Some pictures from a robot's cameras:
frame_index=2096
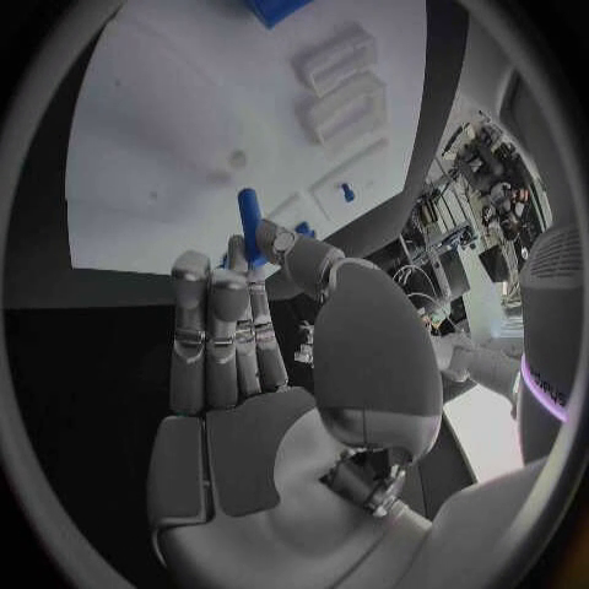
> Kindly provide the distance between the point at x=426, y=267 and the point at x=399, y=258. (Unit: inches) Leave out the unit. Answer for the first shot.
10.0
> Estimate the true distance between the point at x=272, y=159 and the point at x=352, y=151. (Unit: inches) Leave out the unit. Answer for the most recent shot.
3.8
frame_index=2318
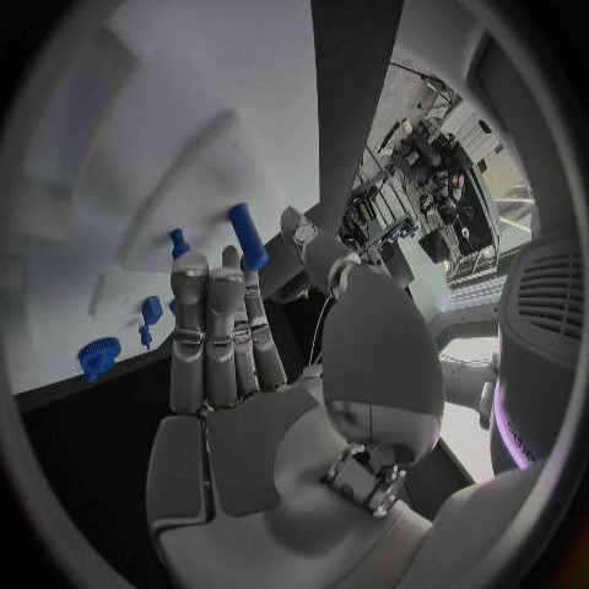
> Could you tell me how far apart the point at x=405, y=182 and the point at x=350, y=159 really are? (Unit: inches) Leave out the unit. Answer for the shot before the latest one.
6.9
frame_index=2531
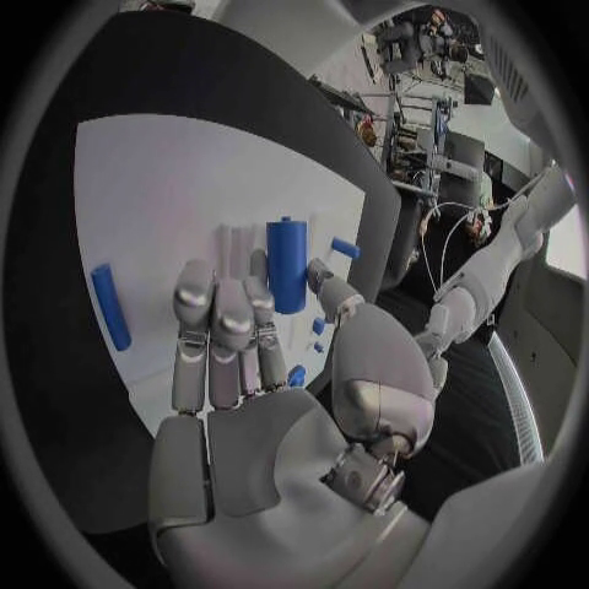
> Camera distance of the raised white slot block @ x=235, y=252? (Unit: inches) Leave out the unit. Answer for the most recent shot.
5.6
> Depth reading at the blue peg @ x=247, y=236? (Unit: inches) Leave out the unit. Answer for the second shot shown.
4.4
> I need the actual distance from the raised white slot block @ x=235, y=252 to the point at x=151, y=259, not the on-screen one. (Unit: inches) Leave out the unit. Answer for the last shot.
2.8
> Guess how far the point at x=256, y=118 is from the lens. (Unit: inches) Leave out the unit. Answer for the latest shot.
4.4
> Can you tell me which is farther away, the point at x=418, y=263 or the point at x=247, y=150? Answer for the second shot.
point at x=418, y=263
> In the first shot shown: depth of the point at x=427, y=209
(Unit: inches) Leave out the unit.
40.2
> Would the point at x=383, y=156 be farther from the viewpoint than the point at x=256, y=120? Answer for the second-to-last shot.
Yep
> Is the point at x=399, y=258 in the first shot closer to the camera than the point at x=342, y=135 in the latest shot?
Nope
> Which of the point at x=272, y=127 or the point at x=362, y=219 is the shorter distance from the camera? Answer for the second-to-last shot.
point at x=272, y=127
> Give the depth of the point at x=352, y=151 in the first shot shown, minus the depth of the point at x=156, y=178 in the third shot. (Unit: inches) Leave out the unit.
3.0
